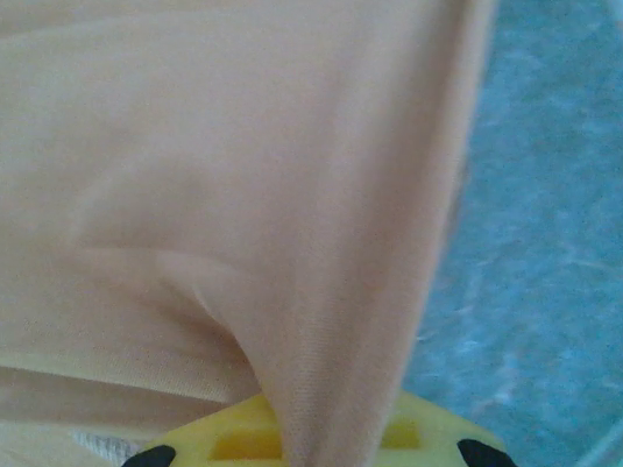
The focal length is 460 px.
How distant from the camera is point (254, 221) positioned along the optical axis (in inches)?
8.24

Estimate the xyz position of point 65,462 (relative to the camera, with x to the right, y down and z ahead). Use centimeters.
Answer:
(-9.9, 9.2, 18.4)

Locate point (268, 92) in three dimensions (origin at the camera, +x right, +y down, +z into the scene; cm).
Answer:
(-2.2, -7.3, 23.4)

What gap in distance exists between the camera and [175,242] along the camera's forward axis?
0.20 meters

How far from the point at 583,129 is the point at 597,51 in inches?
3.86

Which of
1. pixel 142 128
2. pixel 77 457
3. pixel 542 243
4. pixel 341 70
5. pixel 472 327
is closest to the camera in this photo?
pixel 77 457

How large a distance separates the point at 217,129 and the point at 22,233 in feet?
0.32

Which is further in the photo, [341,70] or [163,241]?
[341,70]

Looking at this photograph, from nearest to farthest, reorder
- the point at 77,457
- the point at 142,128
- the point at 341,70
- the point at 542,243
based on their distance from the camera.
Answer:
the point at 77,457
the point at 142,128
the point at 341,70
the point at 542,243

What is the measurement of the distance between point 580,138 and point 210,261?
368 millimetres

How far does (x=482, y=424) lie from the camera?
1.015ft

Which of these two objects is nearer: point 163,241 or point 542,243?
point 163,241

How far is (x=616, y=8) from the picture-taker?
474 millimetres

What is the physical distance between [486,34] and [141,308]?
1.143ft

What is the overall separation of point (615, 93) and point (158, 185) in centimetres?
45.5

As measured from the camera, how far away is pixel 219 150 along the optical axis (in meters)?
0.22

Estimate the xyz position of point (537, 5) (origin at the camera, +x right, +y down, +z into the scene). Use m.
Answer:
(0.211, -0.213, 0.418)

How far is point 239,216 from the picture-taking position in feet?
0.69

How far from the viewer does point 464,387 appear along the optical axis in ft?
1.01

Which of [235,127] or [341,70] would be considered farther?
[341,70]

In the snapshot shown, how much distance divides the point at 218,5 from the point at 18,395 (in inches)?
8.70

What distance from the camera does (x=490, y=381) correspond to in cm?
31.9

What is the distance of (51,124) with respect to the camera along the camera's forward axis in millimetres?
208
